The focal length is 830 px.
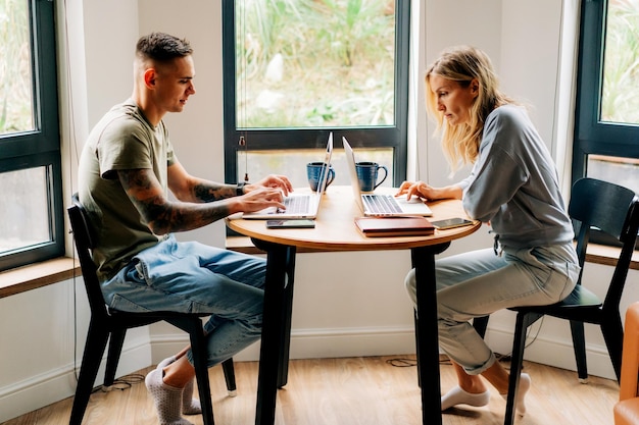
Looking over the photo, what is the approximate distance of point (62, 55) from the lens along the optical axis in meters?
2.98

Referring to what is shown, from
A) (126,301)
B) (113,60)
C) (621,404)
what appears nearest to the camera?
(621,404)

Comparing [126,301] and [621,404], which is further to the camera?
[126,301]

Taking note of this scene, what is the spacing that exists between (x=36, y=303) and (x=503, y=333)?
6.03 ft

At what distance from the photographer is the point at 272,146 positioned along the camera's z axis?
340 centimetres

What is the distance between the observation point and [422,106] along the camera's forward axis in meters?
3.30

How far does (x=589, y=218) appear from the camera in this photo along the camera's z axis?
9.15ft

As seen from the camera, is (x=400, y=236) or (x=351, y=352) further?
(x=351, y=352)

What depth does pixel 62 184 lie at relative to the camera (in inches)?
121

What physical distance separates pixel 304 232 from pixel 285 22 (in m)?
1.25

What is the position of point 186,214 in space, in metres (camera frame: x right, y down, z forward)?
(-0.39, 0.01, 2.44)

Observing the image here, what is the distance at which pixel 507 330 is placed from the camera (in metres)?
3.41

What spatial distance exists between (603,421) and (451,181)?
3.51ft

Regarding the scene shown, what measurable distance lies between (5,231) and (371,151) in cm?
148

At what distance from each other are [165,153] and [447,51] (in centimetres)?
99

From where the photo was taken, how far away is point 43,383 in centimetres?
292

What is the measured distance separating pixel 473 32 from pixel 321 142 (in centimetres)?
75

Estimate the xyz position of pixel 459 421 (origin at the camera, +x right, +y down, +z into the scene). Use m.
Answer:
(0.48, 0.72, 2.84)

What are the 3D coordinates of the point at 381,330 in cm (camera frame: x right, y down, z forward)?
(26, 49, 343)

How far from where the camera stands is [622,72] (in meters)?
3.17

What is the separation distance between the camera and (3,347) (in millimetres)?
2789

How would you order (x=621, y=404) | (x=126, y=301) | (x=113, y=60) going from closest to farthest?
(x=621, y=404) < (x=126, y=301) < (x=113, y=60)

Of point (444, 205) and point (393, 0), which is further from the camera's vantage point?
point (393, 0)
